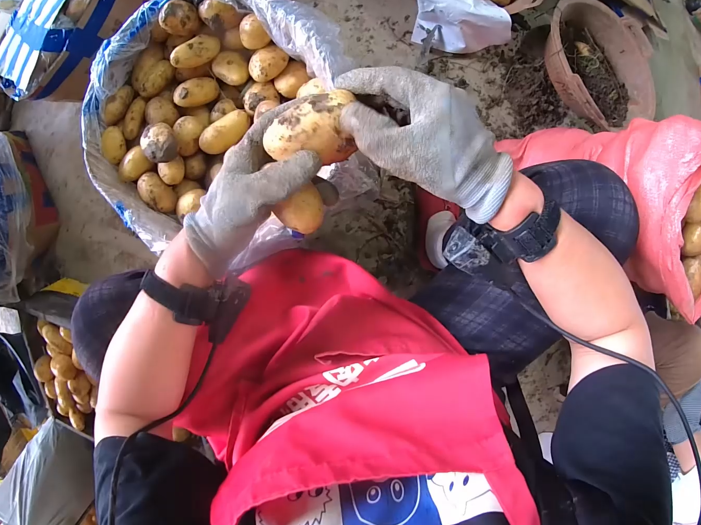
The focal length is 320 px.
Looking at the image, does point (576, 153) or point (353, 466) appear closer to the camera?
point (353, 466)

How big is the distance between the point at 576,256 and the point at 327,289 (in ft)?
1.169

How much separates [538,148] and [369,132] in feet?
1.798

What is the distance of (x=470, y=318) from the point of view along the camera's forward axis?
0.376 metres

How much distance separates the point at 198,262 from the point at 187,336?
7.6 centimetres

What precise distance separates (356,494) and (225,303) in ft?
0.704

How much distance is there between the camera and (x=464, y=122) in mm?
197

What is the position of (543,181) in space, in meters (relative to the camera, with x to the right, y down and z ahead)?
(0.208, -0.091, 0.295)

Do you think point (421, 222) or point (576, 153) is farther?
point (421, 222)

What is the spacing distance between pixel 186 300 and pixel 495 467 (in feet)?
0.915

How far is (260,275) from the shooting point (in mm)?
437

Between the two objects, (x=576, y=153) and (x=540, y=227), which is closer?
(x=540, y=227)

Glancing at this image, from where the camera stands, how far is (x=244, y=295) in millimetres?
312

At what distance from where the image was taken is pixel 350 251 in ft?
2.353

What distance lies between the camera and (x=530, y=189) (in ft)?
0.683

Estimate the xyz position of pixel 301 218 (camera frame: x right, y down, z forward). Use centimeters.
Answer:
(-4.1, -3.7, 26.4)

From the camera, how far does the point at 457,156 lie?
0.654 ft

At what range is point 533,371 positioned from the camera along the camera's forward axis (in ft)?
2.787

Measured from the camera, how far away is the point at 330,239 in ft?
2.316

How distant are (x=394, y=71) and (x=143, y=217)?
421 millimetres

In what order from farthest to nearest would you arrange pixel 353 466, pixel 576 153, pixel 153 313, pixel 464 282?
1. pixel 576 153
2. pixel 464 282
3. pixel 153 313
4. pixel 353 466

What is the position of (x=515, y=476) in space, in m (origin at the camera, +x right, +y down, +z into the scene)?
(0.111, 0.145, 0.161)

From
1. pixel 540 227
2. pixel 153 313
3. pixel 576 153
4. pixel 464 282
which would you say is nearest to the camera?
pixel 540 227
